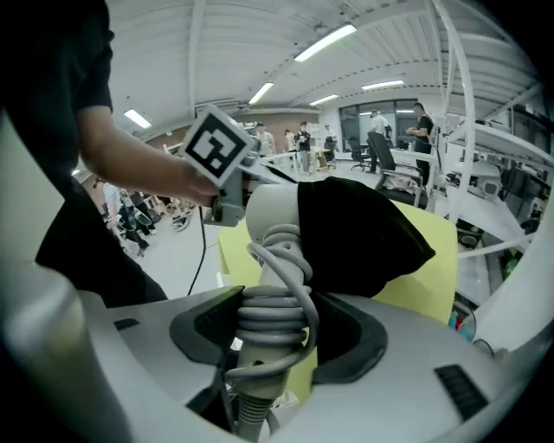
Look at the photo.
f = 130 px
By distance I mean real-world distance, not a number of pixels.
> Please determine how far apart the spot at pixel (x=297, y=323) and the spot at pixel (x=226, y=105) are. Answer in a sentence.
The straight-line distance between the spot at pixel (x=297, y=323) and the spot at pixel (x=226, y=105) is 4.8 m.
> i need the depth for the spot at pixel (x=284, y=110)
Answer in a sentence.
The distance from the camera to the spot at pixel (x=284, y=110) is 4.2 m.
> How far from the spot at pixel (x=215, y=163) is the spot at pixel (x=173, y=144)? Answer in a sentence.
Measured point to point, the spot at pixel (x=173, y=144) and the spot at pixel (x=215, y=163) are 4.7 m apart.
> In the actual world, the spot at pixel (x=171, y=128) is how far from the spot at pixel (x=231, y=157)? Answer in a sentence.
The direct distance between the spot at pixel (x=171, y=128) and the spot at pixel (x=231, y=157) works out to 5.2 m.
> From where this photo was taken, how far away is the spot at pixel (x=226, y=105)? Answer in a sentence.
The spot at pixel (x=226, y=105) appears at a camera distance of 2.9 m.
> Work out whether the spot at pixel (x=297, y=323) or the spot at pixel (x=171, y=128) is the more distant one. Answer in a sentence.
Between the spot at pixel (x=297, y=323) and the spot at pixel (x=171, y=128), the object deeper in the scene is the spot at pixel (x=171, y=128).
> What is the depth value of the spot at pixel (x=173, y=144)? Answer in a sentence.
The spot at pixel (x=173, y=144) lies at roughly 2.9 m from the camera.
